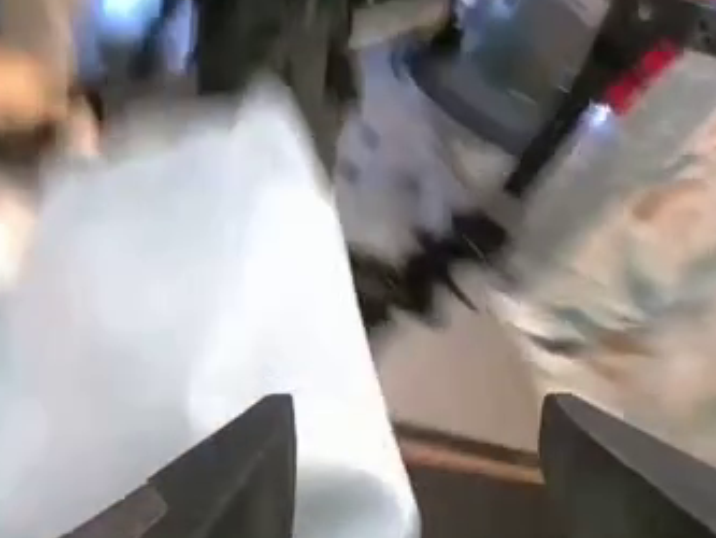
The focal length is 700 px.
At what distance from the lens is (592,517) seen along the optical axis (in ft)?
0.28

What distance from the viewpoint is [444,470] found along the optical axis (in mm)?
1837

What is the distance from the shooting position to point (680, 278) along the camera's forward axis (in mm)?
2191

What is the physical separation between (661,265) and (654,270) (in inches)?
1.04

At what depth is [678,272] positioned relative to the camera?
2.20 meters

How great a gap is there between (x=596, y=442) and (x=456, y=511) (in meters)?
1.78

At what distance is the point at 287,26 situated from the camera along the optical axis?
1.030ft

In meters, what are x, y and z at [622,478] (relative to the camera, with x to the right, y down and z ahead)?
(0.030, 0.024, 0.078)

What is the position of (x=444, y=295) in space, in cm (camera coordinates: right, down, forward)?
(9.5, 3.0, 77.4)

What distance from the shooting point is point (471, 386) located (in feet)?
7.26

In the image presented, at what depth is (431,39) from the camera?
0.36 meters

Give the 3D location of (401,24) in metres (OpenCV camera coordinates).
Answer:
(0.021, -0.118, 0.344)

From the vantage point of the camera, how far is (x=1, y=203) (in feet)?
2.12

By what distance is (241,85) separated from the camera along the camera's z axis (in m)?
0.32
